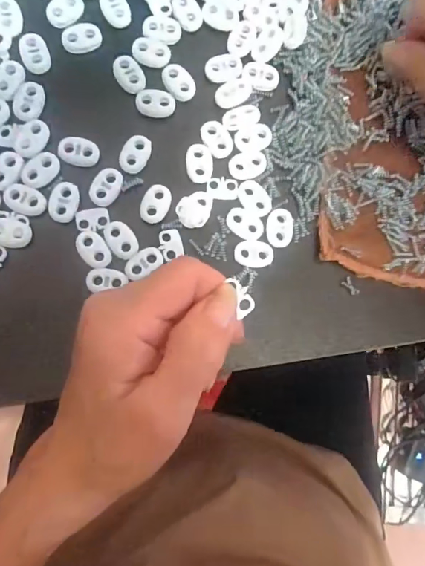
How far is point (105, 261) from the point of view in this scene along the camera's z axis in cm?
23.5

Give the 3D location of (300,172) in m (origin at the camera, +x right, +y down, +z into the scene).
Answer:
(0.052, -0.066, 0.253)

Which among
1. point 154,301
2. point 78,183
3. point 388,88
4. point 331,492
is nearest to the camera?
point 154,301

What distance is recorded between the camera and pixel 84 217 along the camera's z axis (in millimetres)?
238

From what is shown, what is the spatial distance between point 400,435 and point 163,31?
671mm

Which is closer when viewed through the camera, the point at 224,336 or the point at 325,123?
the point at 224,336

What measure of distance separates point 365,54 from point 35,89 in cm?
19.8

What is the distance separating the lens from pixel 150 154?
0.244 metres

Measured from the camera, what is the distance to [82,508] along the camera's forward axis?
0.179 m

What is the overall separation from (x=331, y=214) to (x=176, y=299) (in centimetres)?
12.6

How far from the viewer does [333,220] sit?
0.819ft

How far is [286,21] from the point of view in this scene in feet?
0.847

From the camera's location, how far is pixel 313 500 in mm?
364

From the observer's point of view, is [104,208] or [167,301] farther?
[104,208]

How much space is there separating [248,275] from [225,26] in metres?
0.151

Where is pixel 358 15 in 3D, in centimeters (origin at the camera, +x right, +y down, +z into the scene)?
(9.0, -16.5, 26.1)

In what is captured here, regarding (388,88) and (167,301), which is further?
(388,88)

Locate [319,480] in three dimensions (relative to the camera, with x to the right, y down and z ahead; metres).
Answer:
(0.098, 0.181, 0.390)

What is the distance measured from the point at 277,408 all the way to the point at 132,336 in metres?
0.384

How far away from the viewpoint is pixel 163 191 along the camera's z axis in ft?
0.790

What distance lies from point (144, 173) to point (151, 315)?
110 millimetres

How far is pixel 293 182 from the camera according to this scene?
253mm

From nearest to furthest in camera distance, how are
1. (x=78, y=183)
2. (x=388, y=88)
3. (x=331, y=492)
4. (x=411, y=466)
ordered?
1. (x=78, y=183)
2. (x=388, y=88)
3. (x=331, y=492)
4. (x=411, y=466)
